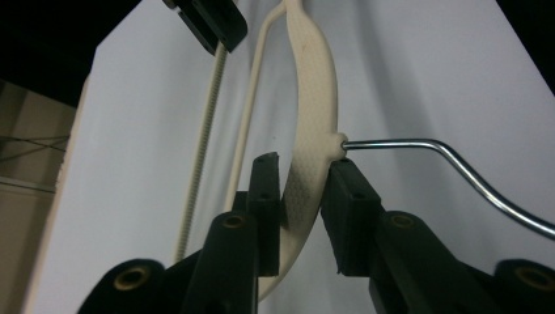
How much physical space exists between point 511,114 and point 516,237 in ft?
0.168

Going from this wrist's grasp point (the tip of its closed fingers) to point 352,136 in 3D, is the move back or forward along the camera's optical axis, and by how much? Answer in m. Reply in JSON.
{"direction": "forward", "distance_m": 0.047}

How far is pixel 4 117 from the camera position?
50.84 inches

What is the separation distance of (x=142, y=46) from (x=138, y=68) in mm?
39

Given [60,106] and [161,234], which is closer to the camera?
[161,234]

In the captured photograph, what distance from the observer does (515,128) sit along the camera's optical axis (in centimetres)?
11.8

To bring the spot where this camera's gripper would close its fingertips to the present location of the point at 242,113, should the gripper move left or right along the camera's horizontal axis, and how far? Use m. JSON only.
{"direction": "left", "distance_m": 0.037}

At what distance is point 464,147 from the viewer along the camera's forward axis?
0.414 feet

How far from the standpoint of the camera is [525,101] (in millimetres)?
118

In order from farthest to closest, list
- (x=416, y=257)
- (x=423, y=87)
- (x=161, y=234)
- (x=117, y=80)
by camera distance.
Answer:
(x=117, y=80) → (x=161, y=234) → (x=423, y=87) → (x=416, y=257)

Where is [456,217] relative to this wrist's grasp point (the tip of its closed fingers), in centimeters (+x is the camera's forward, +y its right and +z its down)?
(0.7, 6.6, 1.8)

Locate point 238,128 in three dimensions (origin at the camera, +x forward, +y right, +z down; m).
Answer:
(0.221, -0.030, -0.022)

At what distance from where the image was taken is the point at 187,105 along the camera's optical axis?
0.275 meters

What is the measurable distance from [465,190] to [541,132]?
3.5 cm

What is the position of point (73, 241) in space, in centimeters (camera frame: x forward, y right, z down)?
(33.0, -23.9, 9.9)

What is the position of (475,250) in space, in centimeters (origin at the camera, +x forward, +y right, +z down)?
(11.3, 8.0, 3.8)

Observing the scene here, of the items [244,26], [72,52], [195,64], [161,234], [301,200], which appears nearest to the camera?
[301,200]

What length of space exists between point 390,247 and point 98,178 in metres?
0.372

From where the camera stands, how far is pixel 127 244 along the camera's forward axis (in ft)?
0.861

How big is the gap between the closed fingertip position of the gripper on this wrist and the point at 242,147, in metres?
0.104

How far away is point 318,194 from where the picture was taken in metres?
0.095

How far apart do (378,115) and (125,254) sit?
9.79 inches

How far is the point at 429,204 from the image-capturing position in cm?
12.7

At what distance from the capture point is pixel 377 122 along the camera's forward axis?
0.155m

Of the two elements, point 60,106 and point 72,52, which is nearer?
point 72,52

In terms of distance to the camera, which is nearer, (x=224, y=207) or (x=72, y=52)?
(x=224, y=207)

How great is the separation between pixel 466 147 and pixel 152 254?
9.24 inches
